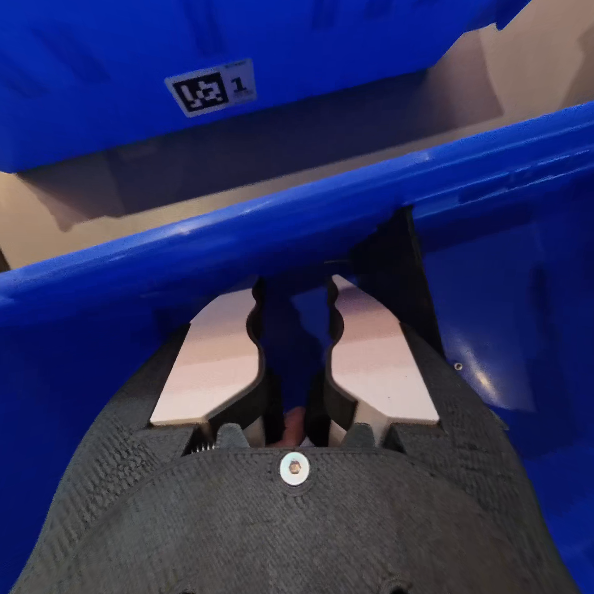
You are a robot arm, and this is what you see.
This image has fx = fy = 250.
Input: I need the actual distance from the spot at pixel [233, 248] to the spot at pixel [498, 326], not the on-screen one. Use mm. Use a full sentence.
Output: The spot at pixel [233, 248] and the spot at pixel [498, 326] are 187 mm apart.
Input: Which is the more distant of the spot at pixel [285, 260] and the spot at pixel [531, 353]? Use a full sentence.
Output: Given the spot at pixel [285, 260] and the spot at pixel [531, 353], the farther one from the lens is the spot at pixel [531, 353].
Input: So how far away from us is the spot at pixel [474, 149] in this picture? Use mm. Use a full sentence.
Output: The spot at pixel [474, 149] has a depth from the camera of 65 mm.
Input: How far back from the lens is the spot at pixel [498, 326]? Use mm. Use a full sentence.
Output: The scene depth at the spot at pixel [498, 326] is 172 mm.
Input: Which is nearer to us in this shot, the spot at pixel [583, 325] or the spot at pixel [233, 248]? Use a full sentence.
Output: Of the spot at pixel [583, 325] and the spot at pixel [233, 248], nearest the camera position is the spot at pixel [233, 248].
Input: So how far away from us is the spot at pixel [217, 371] in this picture? Use mm. Use a full sentence.
Output: The range from the camera to the spot at pixel [217, 371] is 74 mm.
